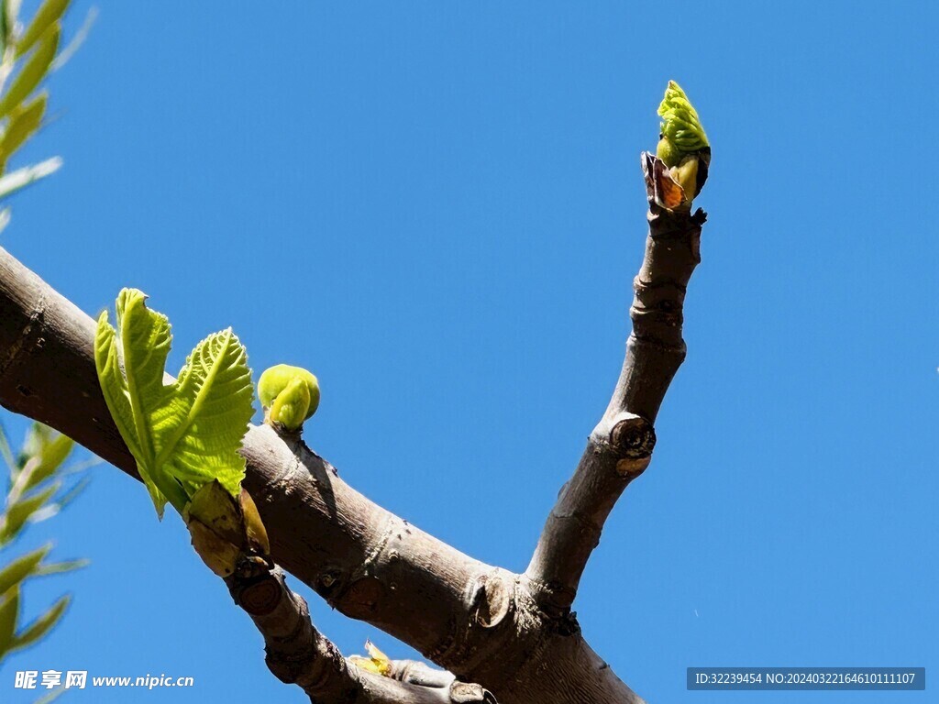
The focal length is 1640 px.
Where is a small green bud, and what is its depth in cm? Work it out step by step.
Position in the image: (680, 121)
Endpoints: (668, 82), (692, 151)
Size in the image = √((692 − 668)² + (151 − 82)²) = 73 px
Physical size ≈ 1.8 cm
Distance = focal length × physical size ÷ size in the image = 1640 × 1.8 ÷ 73 = 40.4 cm
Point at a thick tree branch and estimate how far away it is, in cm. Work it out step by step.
Position in the image: (624, 411)
Endpoints: (552, 613), (699, 211)
Size in the image = √((699 − 552)² + (613 − 211)²) = 428 px
Physical size ≈ 11.3 cm
Distance = focal length × physical size ÷ size in the image = 1640 × 11.3 ÷ 428 = 43.3 cm
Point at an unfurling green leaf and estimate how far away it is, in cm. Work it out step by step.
Position in the image: (176, 411)
Endpoints: (121, 291), (232, 495)
Size in the image = √((232 − 121)² + (495 − 291)²) = 232 px
Physical size ≈ 5.0 cm
Distance = focal length × physical size ÷ size in the image = 1640 × 5.0 ÷ 232 = 35.3 cm
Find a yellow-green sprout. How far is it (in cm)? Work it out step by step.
Position in the image: (682, 142)
Endpoints: (671, 81), (690, 202)
Size in the image = √((690 − 671)² + (202 − 81)²) = 122 px
Physical size ≈ 3.0 cm
Distance = focal length × physical size ÷ size in the image = 1640 × 3.0 ÷ 122 = 40.3 cm
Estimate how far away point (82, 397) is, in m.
0.394
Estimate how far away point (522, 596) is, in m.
0.456
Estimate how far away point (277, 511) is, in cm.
41.8
